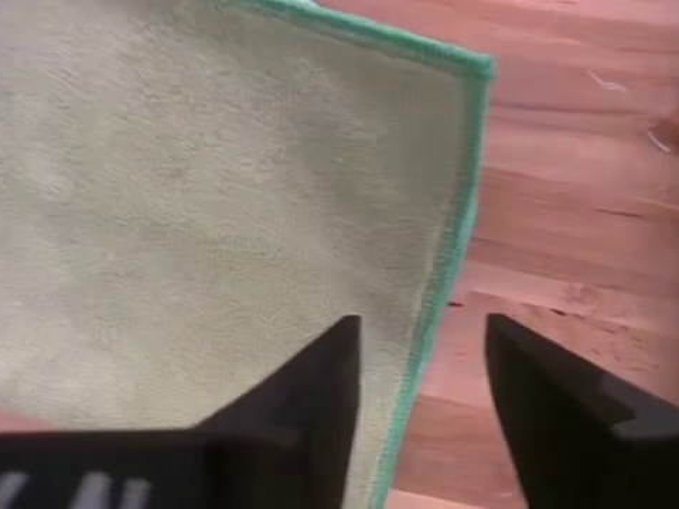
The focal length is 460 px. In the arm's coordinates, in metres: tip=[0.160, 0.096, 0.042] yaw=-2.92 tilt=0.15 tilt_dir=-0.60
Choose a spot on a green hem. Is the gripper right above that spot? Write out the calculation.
Green hem: pixel (459, 241)
Spot straight below the gripper: (429, 268)
Offset right in the picture ~ 0.010 m
Offset up in the picture ~ 0.010 m
Picture right, in the arm's axes = (cos(yaw), sin(yaw)) = (cos(-2.92), sin(-2.92)) = (-0.976, -0.220)
Picture up, in the arm's axes = (-sin(yaw), cos(yaw)) = (0.220, -0.976)
Move = offset right * picture right + offset up * picture up = 0.010 * (-0.976, -0.220) + 0.010 * (0.220, -0.976) = (-0.008, -0.012) m
Target = tip + move = (0.160, 0.096) + (-0.008, -0.012) = (0.152, 0.084) m
Length of the move = sqrt((-0.008)**2 + (-0.012)**2) = 0.014 m
Lined up (within 0.02 m)? 0.014 < 0.02, so yes
